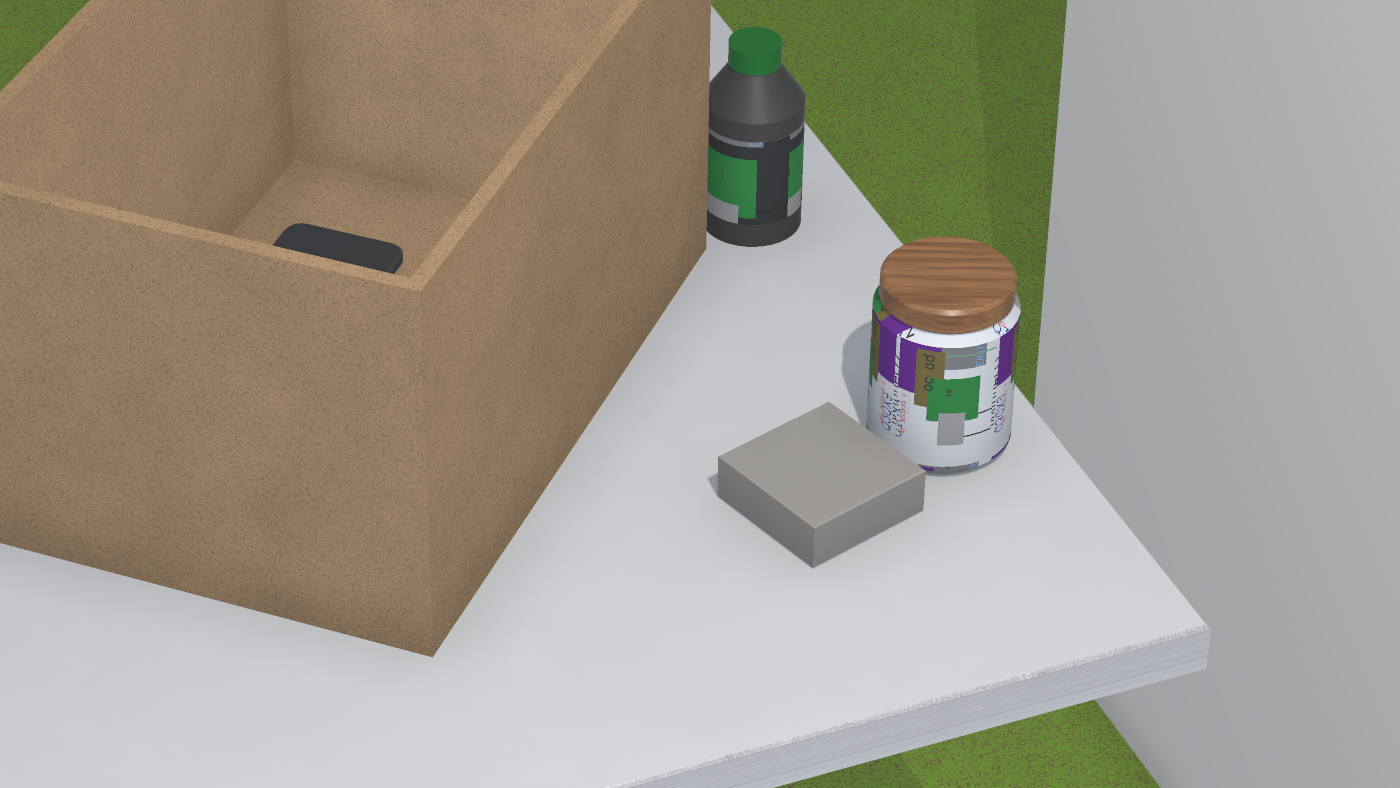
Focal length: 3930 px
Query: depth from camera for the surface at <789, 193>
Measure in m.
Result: 2.21
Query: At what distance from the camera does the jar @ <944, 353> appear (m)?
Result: 2.00
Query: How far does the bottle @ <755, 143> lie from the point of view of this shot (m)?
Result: 2.18
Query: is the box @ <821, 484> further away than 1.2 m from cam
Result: yes
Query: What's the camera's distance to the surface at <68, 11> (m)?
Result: 3.59
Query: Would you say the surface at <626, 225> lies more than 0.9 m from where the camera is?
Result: yes
